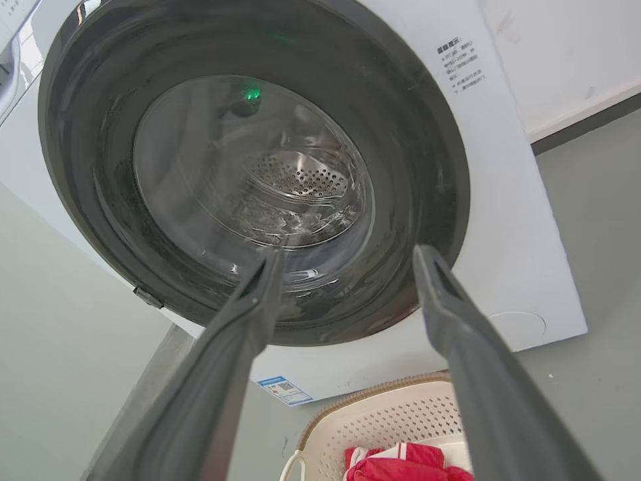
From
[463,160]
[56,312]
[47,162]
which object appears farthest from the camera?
[56,312]

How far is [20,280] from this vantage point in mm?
1171

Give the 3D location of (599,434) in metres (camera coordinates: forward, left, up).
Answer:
(0.404, -0.373, -0.261)

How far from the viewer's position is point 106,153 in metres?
0.397

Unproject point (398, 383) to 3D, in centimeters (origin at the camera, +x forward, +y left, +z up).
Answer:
(49.5, -11.8, -21.8)

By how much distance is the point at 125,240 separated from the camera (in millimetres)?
472

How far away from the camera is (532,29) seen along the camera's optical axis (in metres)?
0.724

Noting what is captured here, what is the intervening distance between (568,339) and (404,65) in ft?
1.717

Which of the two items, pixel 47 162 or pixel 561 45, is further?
pixel 561 45

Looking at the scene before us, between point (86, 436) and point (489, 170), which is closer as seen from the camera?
point (489, 170)

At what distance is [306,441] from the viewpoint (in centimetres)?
53.5

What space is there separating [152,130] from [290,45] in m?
0.208

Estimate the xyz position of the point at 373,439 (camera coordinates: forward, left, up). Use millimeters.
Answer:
(548, -88, -336)

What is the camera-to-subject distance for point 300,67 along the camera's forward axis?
291 millimetres

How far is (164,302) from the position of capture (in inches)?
20.80

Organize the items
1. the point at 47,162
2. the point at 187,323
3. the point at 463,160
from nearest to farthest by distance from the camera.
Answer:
the point at 463,160 < the point at 47,162 < the point at 187,323

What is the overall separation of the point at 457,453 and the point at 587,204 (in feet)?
1.926

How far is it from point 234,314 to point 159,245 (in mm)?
446

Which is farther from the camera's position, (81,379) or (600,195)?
(81,379)

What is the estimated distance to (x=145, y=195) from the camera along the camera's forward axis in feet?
1.469

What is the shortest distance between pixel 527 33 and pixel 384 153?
0.711 m

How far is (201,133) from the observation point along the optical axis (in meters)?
0.416

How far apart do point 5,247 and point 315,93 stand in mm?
1357
